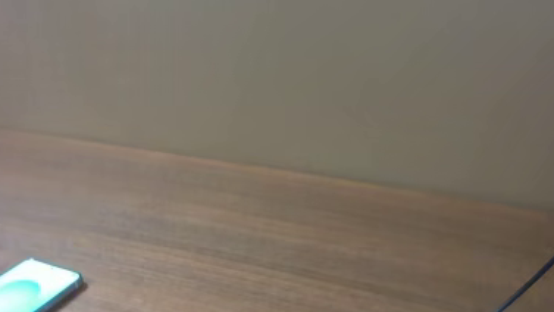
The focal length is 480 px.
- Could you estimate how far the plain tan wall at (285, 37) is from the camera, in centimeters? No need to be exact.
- 60 centimeters
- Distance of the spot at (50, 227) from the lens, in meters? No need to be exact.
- 0.50 meters
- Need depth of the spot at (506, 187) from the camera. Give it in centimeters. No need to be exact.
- 58 centimeters
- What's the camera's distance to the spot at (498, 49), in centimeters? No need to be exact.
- 53 centimeters
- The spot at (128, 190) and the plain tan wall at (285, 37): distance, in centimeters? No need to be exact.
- 27 centimeters
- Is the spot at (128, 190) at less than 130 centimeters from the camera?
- Yes
